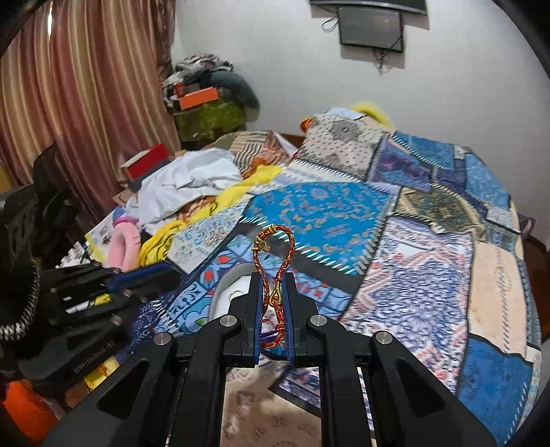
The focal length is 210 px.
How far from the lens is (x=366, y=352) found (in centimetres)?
6.2

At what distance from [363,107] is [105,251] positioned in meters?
1.628

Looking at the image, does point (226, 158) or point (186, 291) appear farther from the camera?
point (226, 158)

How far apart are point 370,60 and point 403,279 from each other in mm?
1370

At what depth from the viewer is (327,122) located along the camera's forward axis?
1.934ft

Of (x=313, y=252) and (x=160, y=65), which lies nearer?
(x=313, y=252)

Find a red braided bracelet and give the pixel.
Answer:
(289, 241)

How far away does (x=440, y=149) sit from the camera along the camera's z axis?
0.551 m

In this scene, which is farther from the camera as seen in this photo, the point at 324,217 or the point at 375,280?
the point at 324,217

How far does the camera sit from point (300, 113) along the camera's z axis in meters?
1.437

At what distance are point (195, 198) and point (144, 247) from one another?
0.782 ft

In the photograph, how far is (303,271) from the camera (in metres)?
0.280

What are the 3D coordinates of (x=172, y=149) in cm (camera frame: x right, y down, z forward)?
(-82.2, -67.5, 161.5)

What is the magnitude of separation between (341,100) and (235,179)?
102.8cm

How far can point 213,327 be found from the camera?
0.074 meters

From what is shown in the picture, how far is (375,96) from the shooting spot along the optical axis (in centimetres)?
105.3

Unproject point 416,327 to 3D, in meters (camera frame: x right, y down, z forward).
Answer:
(0.149, 0.099, 0.157)

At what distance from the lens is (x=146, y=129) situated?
55.24 inches
